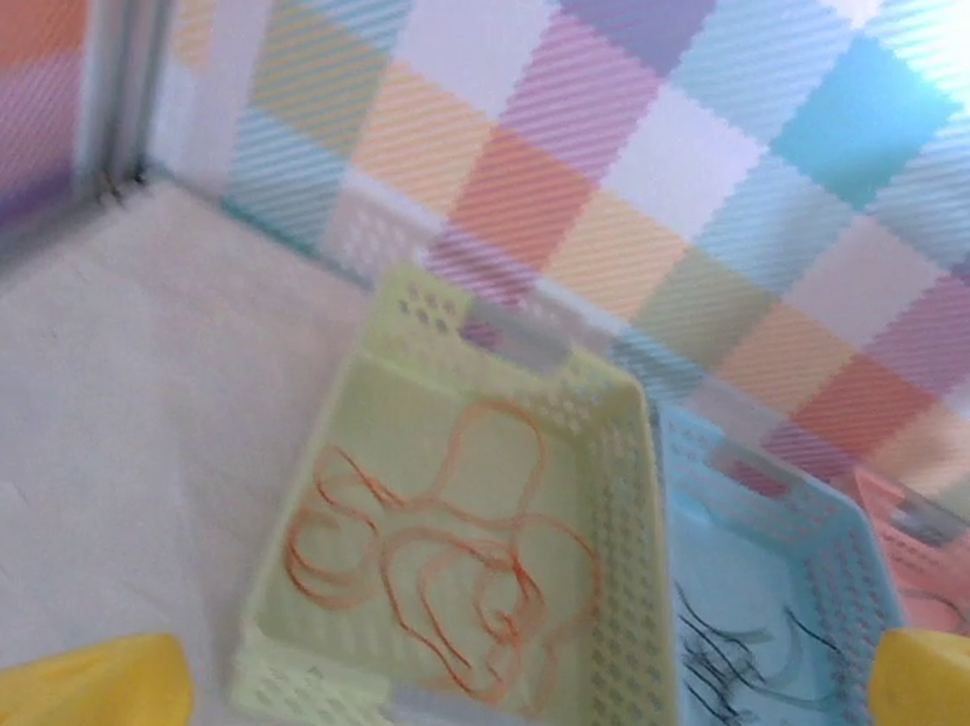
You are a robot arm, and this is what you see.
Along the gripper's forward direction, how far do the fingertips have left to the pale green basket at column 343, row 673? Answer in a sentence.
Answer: The pale green basket at column 343, row 673 lies ahead of the gripper tips, along the gripper axis, by 5.0 in.
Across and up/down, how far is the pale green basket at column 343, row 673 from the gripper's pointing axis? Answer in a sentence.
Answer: To center the pale green basket at column 343, row 673 on the tool axis, the gripper moves 2.8 in left and 5.4 in down.
